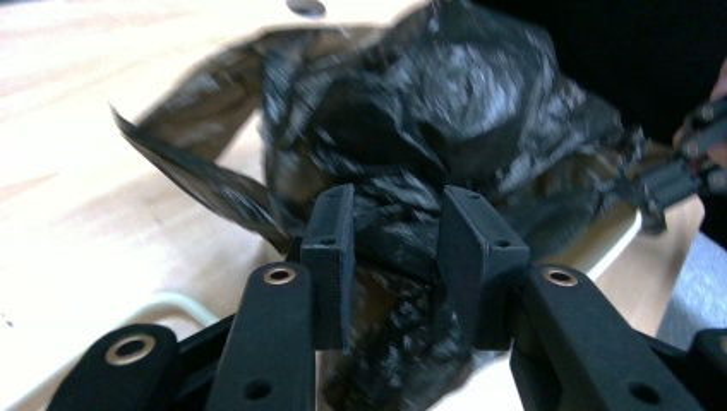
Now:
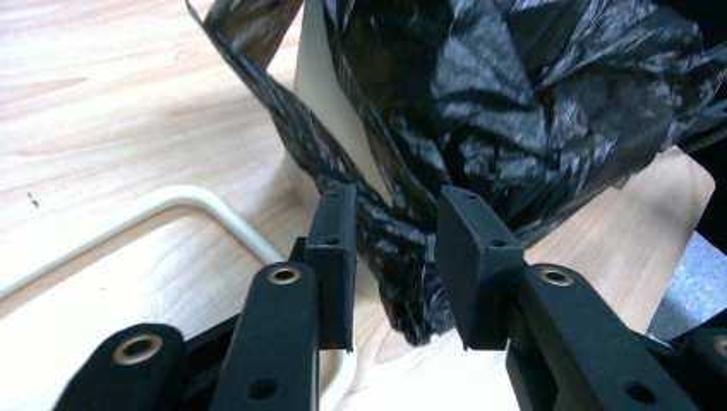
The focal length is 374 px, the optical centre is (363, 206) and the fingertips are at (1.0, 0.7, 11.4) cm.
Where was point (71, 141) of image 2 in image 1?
[44, 245]
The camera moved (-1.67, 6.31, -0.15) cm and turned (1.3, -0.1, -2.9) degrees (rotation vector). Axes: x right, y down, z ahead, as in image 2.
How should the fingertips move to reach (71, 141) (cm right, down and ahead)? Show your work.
Same point in image 1: (44, 245)
Lens distortion: small
Without the rotation = (44, 245) rotated by (-1.3, 0.1, 2.9) degrees = (43, 237)
Shift in y = 237 - 141 = 96 px
Pixels from centre = 237 - 206 = 31 px
Depth = (focal length * move down - pixels from centre * move ahead) / shift = (374 * 6.31 - 31 * (-0.15)) / 96 = (2359.94 - (-4.65)) / 96 = 2364.59 / 96 = 24.6 cm
Right of the camera ≈ -19.5 cm
Down from the camera ≈ -4.3 cm
Offset = (right, down, depth) - fingertips = (-19.5, -4.3, 24.6) - (1.0, 0.7, 11.4) = (-20.5, -5.0, 13.2) cm
Between the fingers? no
